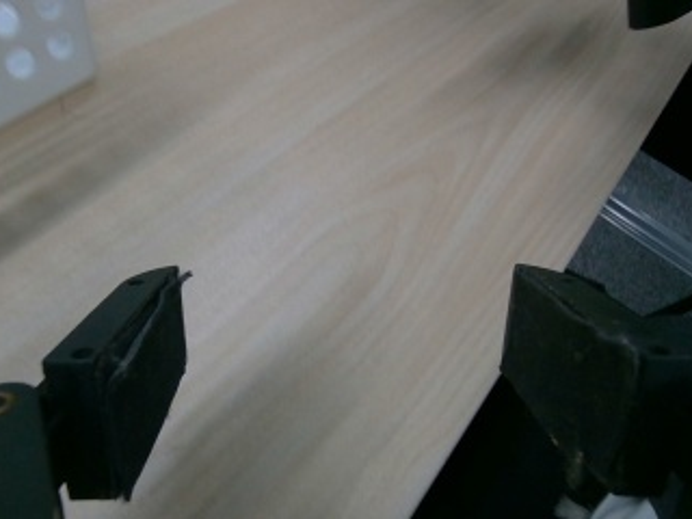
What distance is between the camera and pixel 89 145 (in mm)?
160

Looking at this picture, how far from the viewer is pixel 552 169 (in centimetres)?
21.9

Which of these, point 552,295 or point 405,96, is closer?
point 552,295

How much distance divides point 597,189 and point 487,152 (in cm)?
5.3

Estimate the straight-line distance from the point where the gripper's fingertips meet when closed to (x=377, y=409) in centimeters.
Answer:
4.7

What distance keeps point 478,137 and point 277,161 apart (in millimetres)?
95

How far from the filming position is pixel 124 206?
0.497 feet

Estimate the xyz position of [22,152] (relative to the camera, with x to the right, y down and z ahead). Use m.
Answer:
(-0.110, -0.037, 0.151)

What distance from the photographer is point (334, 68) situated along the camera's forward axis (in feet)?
0.707

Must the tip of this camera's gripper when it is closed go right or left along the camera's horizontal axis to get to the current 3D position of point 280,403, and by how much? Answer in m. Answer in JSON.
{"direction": "left", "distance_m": 0.020}

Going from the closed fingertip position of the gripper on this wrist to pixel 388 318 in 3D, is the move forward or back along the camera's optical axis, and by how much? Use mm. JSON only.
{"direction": "forward", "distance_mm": 43}

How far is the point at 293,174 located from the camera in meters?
0.178

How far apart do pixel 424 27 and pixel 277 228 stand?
0.157 meters

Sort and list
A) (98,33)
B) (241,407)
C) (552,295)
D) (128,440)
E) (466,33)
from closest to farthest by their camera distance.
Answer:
(128,440) → (552,295) → (241,407) → (98,33) → (466,33)

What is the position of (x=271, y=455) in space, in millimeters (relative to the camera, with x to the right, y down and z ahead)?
(-20, 53, 126)

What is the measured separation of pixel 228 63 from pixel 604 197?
176 millimetres

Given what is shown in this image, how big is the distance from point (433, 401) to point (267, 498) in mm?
57

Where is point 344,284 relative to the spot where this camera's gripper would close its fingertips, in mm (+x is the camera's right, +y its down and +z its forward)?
(-1, 1, 46)

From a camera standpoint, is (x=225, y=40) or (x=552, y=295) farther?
(x=225, y=40)

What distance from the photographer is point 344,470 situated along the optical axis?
0.424 ft

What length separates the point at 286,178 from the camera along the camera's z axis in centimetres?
17.6

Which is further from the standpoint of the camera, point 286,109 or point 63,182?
point 286,109

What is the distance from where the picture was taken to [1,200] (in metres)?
0.141

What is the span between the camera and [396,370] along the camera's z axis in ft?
0.488

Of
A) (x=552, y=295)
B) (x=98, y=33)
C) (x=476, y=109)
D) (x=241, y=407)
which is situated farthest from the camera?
(x=476, y=109)

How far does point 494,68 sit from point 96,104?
192 millimetres

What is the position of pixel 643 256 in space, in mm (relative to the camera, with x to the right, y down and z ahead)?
(641, -7, 1063)
